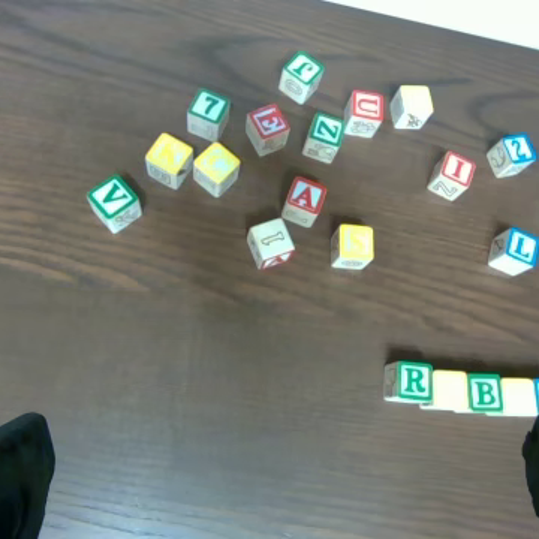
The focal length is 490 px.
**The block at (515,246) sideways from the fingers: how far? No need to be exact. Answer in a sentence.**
Taken left-right from the claw, the block at (515,246) is located 209 millimetres to the right.

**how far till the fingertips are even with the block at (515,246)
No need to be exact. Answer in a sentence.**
The gripper's remaining advance to be level with the block at (515,246) is 335 millimetres.

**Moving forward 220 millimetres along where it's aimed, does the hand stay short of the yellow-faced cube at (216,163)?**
yep

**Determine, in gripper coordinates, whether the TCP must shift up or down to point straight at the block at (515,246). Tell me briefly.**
Shift down.

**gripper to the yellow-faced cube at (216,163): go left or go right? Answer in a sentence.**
Horizontally, the yellow-faced cube at (216,163) is offset from the gripper to the left.

